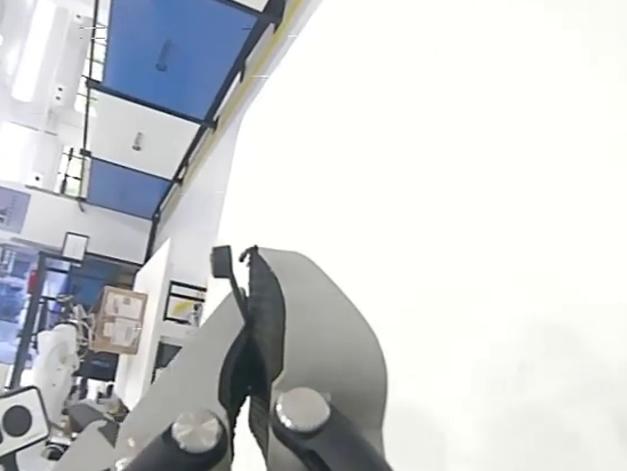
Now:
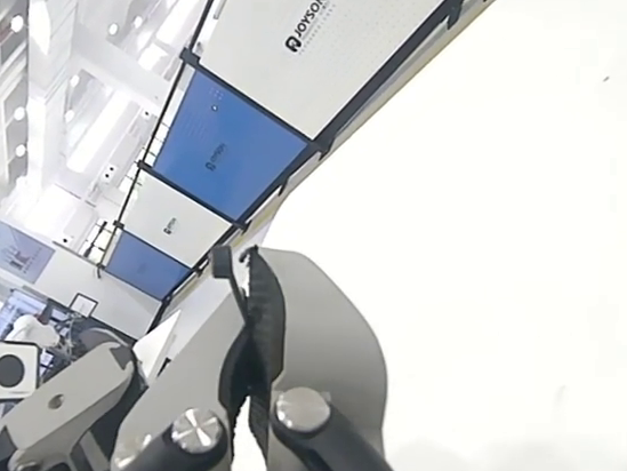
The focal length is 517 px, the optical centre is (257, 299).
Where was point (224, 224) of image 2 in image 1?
[192, 127]
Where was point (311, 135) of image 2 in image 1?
[259, 6]
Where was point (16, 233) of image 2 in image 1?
out of view
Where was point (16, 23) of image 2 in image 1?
out of view
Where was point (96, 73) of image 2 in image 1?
out of view
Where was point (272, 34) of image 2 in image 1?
out of view
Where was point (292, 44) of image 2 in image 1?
out of view
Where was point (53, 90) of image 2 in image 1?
out of view
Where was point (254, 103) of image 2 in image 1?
out of view
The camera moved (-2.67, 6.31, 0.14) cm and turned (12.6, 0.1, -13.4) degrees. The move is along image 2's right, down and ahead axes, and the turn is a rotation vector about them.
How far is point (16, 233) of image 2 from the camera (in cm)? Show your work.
Same point in image 1: out of view, so can't triangulate
Estimated depth ~ 576.2 cm
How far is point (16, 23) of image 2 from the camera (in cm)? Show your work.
Same point in image 1: out of view, so can't triangulate
Estimated depth ~ 629.6 cm
